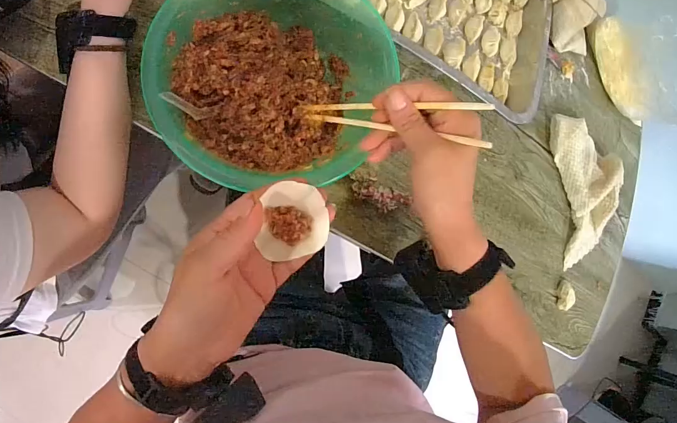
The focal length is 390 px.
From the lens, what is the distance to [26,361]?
0.863 metres

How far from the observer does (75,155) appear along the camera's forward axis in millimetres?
300

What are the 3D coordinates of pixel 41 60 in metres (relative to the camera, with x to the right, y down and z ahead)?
(-0.337, -0.176, 0.322)

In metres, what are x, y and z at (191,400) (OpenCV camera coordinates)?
(-0.100, 0.142, 0.243)

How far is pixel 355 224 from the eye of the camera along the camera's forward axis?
1.359 feet

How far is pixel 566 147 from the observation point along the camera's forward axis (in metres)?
0.470

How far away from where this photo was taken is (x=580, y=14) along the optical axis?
1.464 feet

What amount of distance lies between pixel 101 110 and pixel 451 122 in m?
0.303

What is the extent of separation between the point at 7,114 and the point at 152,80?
0.285 meters

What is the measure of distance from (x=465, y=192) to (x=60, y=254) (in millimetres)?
336

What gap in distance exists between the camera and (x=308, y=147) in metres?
0.367

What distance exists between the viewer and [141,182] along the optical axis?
526mm

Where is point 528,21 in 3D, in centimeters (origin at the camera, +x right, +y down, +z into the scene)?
(31.0, -27.6, 49.1)

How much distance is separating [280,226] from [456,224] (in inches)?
5.10

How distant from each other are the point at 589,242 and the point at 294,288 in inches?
18.70

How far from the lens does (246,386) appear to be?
10.33 inches

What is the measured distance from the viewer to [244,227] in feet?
0.789

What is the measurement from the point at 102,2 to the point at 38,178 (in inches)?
11.86
